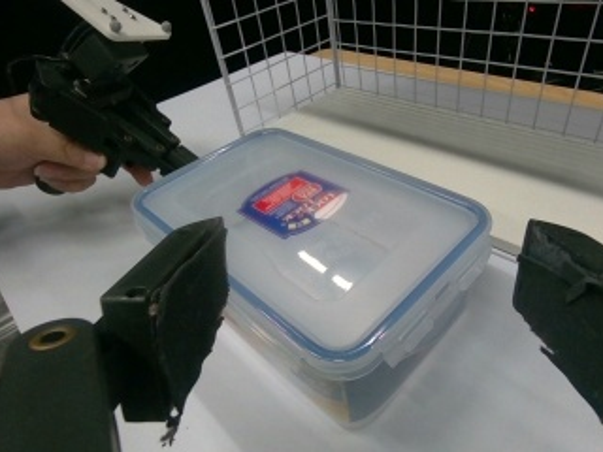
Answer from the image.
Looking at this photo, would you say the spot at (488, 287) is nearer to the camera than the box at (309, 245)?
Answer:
no
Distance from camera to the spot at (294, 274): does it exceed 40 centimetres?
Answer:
no
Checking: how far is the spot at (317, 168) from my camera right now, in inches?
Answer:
about 10.4 inches
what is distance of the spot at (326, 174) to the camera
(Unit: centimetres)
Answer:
about 25.8 centimetres
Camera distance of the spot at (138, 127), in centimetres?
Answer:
about 32.0 centimetres
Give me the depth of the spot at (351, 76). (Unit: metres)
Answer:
about 0.546 metres
